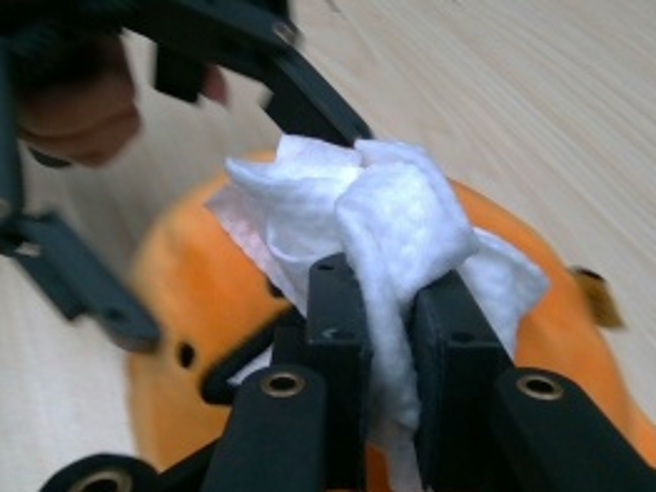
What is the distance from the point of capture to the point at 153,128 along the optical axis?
298 millimetres

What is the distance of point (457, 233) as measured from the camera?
0.303ft

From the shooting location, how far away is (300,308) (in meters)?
0.111

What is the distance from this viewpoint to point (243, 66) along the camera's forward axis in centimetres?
16.0

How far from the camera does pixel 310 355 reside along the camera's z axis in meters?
0.073

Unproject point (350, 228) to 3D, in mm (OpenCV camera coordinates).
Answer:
(4, -3, 93)

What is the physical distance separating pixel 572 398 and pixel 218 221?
3.34 inches

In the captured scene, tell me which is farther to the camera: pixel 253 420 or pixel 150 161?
pixel 150 161

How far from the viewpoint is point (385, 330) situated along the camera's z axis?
8.7 cm

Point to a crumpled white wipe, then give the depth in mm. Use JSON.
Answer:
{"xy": [382, 226], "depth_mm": 93}

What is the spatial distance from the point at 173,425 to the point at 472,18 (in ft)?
1.156

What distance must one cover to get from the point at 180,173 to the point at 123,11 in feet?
0.433

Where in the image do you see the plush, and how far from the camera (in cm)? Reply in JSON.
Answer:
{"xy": [208, 295], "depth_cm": 11.4}

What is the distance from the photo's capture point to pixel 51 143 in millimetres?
182

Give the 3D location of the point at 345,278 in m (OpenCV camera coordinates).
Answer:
(0.003, 0.005, 0.091)

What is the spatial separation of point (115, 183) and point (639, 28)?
35.5 centimetres

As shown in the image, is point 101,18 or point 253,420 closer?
point 253,420

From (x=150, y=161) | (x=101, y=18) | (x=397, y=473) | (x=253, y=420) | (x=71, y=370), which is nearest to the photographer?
(x=253, y=420)

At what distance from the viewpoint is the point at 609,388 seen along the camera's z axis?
102 millimetres
